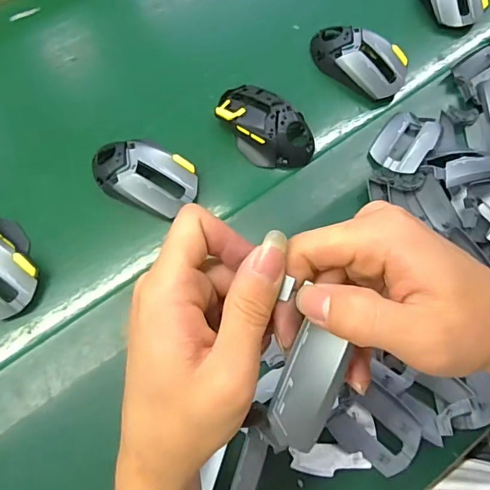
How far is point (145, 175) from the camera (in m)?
0.449
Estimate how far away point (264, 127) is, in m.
0.472
